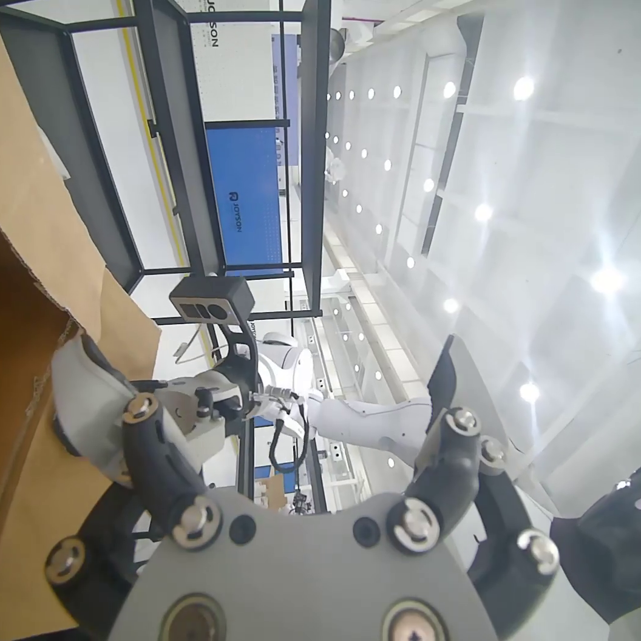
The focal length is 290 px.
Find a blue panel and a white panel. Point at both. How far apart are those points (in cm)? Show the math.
Blue panel: at (250, 183), depth ≈ 267.7 cm
White panel: at (231, 61), depth ≈ 210.0 cm
Gap in the image plane ≈ 67.8 cm
Depth gap = 267.7 − 210.0 = 57.7 cm
Total distance = √(gap in the image plane² + depth gap²) = √(67.8² + 57.7²) = 89.0 cm
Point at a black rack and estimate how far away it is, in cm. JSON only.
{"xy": [313, 151], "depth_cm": 71.4}
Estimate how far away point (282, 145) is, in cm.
257.1
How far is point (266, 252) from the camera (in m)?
3.16
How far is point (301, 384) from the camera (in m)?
0.38
